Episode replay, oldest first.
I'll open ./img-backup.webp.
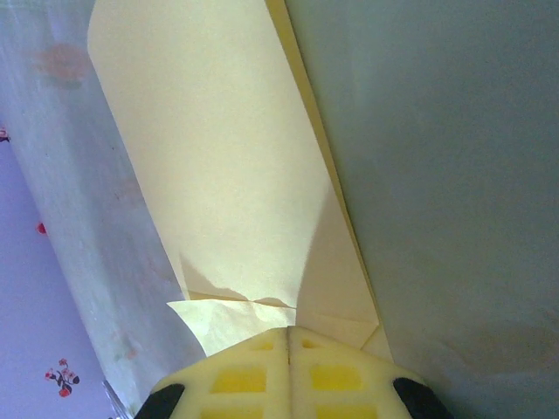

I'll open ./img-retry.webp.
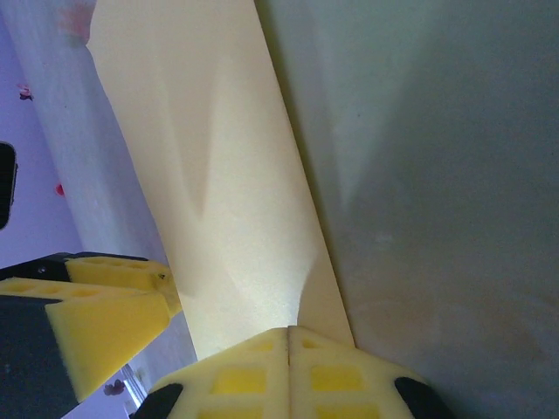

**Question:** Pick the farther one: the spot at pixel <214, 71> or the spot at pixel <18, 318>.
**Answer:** spot at pixel <18, 318>

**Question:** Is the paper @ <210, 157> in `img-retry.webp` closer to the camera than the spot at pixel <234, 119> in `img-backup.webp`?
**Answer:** Nope

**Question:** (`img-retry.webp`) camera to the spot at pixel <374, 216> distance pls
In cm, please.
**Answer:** 6.2

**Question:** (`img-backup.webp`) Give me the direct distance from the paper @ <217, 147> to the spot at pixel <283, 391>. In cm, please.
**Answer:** 6.1

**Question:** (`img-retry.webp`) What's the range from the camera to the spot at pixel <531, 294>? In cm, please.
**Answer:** 4.5

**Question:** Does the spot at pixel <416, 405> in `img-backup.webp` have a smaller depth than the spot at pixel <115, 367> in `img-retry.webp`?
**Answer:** Yep

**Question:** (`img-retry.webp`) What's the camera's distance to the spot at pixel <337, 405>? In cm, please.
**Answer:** 5.8

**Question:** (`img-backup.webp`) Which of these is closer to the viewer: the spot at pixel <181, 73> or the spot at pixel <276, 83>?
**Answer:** spot at pixel <276, 83>

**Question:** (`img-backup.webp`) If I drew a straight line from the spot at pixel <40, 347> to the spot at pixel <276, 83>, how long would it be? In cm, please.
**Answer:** 73.0

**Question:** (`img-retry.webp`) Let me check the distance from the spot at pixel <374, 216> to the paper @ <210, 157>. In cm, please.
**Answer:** 5.9

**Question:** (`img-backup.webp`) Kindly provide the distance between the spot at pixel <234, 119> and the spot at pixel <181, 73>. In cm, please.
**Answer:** 2.5

